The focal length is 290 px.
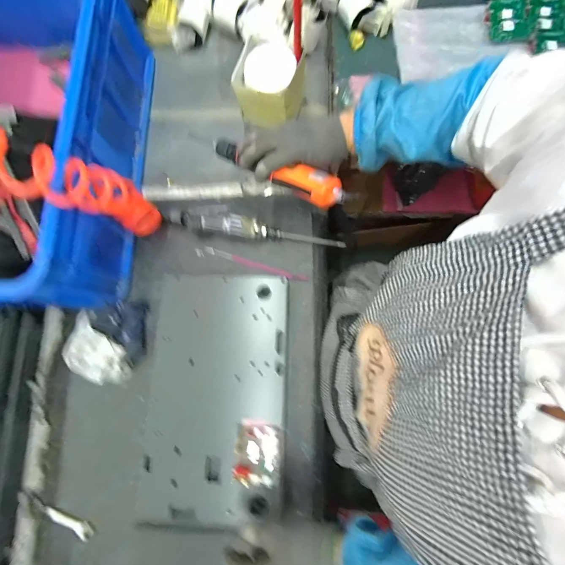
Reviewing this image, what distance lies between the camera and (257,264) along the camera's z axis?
54.3cm

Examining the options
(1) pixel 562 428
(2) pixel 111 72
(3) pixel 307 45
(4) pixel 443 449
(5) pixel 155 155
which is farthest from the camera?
(5) pixel 155 155

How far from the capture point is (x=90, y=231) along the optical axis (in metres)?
0.501

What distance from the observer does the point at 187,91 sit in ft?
2.249

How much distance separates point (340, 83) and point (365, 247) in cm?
63.2

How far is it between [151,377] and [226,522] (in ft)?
0.858

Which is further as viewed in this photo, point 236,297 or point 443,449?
point 236,297

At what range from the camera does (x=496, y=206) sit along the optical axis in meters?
0.238

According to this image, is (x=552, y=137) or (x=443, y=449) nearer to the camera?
(x=443, y=449)

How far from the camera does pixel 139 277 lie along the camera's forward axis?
55.3 centimetres

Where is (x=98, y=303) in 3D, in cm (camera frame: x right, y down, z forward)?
(-32.5, 3.7, 50.7)

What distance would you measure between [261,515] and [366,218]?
886 mm

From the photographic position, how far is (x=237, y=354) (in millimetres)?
507

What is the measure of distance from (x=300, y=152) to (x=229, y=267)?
0.785ft

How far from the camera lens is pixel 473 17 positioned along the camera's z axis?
603 millimetres

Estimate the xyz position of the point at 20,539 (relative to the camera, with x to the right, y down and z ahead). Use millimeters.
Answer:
(-430, 421, 471)

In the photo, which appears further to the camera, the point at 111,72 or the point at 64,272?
the point at 111,72

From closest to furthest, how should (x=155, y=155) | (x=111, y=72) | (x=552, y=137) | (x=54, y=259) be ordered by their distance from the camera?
(x=552, y=137), (x=54, y=259), (x=111, y=72), (x=155, y=155)

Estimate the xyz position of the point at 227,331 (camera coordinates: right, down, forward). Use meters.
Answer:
(-0.099, 0.088, 0.517)

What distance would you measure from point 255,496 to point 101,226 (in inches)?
21.01

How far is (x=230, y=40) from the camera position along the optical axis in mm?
661

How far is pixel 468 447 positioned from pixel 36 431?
2.190ft

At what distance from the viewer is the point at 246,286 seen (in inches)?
20.90
